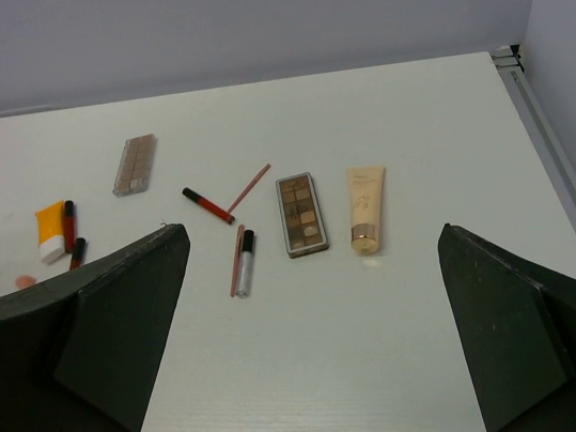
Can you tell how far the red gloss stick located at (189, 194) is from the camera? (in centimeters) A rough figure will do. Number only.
62
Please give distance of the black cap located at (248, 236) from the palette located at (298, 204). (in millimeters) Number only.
79
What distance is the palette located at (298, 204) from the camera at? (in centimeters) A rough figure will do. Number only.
57
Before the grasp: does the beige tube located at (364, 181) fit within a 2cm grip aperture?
No.
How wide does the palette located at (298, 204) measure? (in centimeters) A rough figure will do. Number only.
5
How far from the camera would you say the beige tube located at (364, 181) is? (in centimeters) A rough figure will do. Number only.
57
